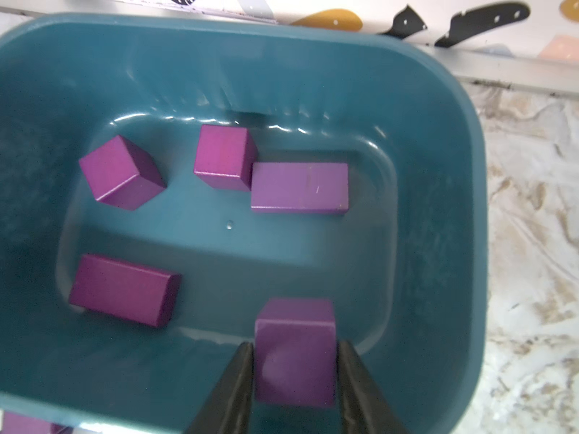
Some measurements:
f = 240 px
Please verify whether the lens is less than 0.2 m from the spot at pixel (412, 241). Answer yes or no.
Yes.
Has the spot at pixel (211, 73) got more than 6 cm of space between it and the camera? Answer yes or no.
Yes.
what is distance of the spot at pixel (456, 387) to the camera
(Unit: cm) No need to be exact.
It's about 9 cm away.
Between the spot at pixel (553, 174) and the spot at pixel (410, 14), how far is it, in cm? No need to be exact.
That's roughly 15 cm.
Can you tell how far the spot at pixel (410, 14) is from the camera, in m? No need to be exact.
Its depth is about 0.18 m.
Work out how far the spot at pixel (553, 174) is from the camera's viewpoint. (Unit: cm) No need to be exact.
That's 16 cm.
